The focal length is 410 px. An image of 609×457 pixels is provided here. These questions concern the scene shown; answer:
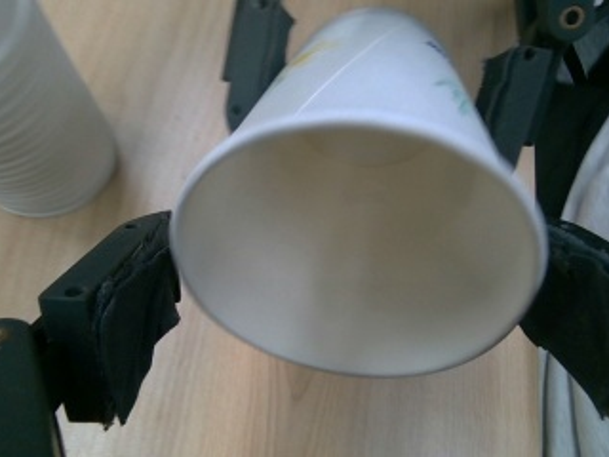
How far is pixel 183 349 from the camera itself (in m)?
0.203

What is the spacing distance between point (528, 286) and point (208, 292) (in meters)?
0.061

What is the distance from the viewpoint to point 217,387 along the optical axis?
20.0 cm

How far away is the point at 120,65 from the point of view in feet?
0.816

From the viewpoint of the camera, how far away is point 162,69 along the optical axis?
25.1 centimetres

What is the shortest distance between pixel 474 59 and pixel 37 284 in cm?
29.9

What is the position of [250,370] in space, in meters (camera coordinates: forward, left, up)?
(0.204, 0.027, -0.070)

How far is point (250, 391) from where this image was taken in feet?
0.659

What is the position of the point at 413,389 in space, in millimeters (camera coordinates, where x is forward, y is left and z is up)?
(210, -56, -82)

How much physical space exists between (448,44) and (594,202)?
0.458 feet

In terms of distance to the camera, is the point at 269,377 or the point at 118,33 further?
the point at 118,33

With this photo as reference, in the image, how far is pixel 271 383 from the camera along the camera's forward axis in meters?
0.203

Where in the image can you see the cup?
(354,237)

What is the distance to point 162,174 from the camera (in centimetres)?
23.0

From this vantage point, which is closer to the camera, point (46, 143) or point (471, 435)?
point (46, 143)

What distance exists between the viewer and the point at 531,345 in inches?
8.86

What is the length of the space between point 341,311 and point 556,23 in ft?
0.277

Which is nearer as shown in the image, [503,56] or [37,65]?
[503,56]
